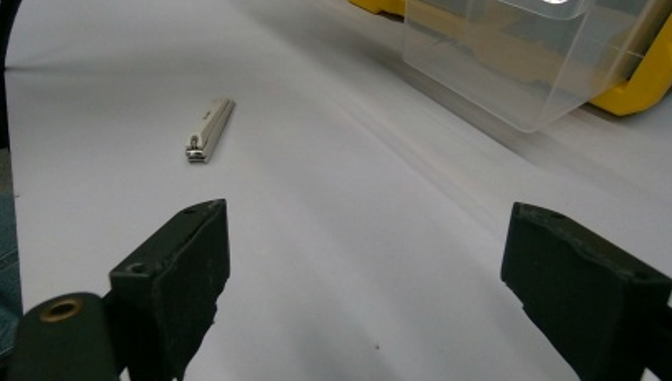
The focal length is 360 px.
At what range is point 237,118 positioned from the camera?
0.265 m

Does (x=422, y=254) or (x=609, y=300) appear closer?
(x=609, y=300)

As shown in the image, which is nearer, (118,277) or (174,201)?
(118,277)

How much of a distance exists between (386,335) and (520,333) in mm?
56

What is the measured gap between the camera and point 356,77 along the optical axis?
30.1cm

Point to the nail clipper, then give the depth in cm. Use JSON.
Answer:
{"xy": [209, 131], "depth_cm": 24.0}

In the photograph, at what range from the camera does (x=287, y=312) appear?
15.9 centimetres

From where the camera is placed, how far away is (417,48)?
0.832 ft

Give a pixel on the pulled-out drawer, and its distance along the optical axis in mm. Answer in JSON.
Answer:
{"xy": [542, 60], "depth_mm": 188}

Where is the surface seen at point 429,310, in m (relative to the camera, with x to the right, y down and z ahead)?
(0.041, 0.053, 0.158)

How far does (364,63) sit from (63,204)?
247mm

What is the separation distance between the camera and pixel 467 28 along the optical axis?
215 millimetres

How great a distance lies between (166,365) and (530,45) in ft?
0.695

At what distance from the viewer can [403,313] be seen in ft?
0.516

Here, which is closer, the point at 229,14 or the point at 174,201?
the point at 174,201

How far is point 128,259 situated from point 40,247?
0.559 feet

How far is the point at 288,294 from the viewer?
166 millimetres

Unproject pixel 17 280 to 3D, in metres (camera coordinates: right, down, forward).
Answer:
(-0.170, 0.048, 0.187)

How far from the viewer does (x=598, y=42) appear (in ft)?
0.623
